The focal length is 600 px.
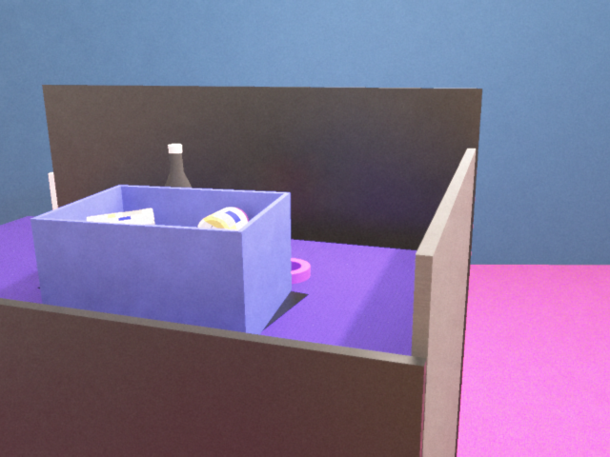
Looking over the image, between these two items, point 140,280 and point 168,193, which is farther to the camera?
point 168,193

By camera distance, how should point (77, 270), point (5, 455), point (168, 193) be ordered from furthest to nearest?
point (168, 193) > point (77, 270) > point (5, 455)

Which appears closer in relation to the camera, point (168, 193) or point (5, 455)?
point (5, 455)

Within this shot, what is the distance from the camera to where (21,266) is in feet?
4.917

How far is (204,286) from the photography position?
1.028 metres

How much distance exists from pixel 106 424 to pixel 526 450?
1.745 metres

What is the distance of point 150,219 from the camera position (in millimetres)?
1176

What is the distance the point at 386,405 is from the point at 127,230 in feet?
1.816

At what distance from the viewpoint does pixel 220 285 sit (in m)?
1.019

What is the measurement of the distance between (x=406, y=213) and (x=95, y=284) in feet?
3.077

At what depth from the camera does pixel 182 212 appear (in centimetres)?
132.6

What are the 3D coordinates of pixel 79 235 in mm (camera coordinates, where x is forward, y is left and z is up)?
(1061, 398, -13)

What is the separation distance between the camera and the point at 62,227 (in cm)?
106.5

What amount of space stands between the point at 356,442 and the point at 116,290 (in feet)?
1.773

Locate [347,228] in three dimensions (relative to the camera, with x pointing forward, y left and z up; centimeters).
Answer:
(179.1, -12.7, 0.1)

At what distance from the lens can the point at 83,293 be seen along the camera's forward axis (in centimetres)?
109.3

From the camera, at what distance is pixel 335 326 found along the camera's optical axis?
1.145 meters

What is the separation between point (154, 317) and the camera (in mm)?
1070

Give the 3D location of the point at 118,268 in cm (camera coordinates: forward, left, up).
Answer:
(106.0, 32.9, -7.0)

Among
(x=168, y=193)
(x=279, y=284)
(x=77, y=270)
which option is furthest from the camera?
(x=168, y=193)

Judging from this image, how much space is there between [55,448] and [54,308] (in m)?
0.235

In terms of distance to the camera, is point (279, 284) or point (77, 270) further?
point (279, 284)

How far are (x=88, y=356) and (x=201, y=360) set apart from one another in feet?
0.601
